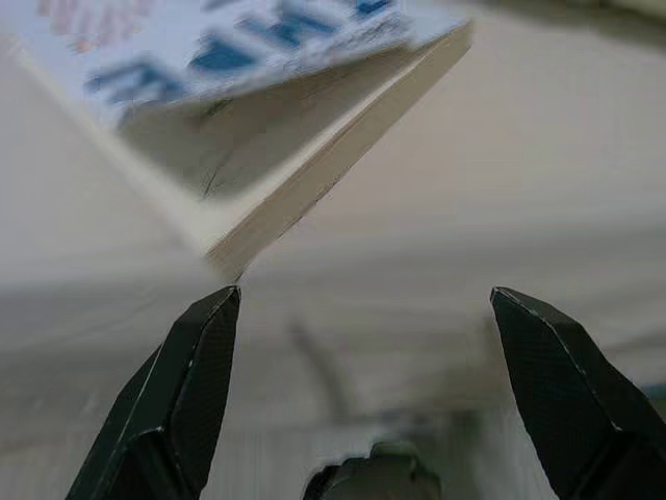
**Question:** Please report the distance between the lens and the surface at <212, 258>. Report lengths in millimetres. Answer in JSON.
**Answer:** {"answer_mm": 155}

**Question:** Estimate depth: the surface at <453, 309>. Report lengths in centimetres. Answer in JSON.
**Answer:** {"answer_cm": 16}

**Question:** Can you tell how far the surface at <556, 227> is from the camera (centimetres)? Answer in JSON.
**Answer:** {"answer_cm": 14}

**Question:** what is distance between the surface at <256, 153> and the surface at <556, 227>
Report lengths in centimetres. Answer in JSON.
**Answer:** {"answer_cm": 11}

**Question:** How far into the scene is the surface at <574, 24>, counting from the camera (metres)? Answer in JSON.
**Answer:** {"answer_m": 0.17}

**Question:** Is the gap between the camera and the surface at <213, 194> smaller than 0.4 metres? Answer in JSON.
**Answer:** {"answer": true}

